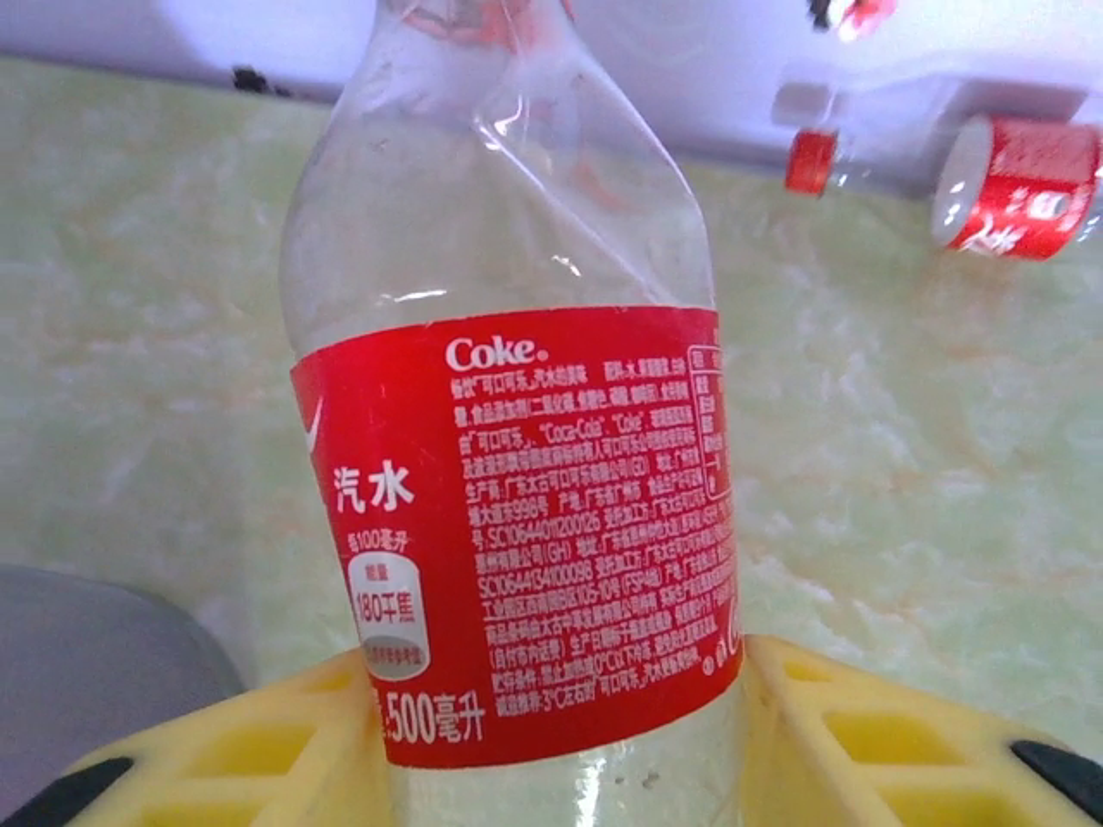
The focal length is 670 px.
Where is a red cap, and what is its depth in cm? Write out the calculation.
Position in the image: (814, 147)
Opposite edges: (804, 193), (817, 131)
Size in the image = sqrt((817 - 804)^2 + (193 - 131)^2) = 63 px
Physical size ≈ 3.0 cm
Distance = focal length * physical size / size in the image = 670 * 3.0 / 63 = 31.9 cm
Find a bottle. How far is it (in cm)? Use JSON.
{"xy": [495, 267], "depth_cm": 7.2}
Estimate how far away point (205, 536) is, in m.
0.343
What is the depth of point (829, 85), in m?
0.333
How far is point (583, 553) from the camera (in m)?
0.067
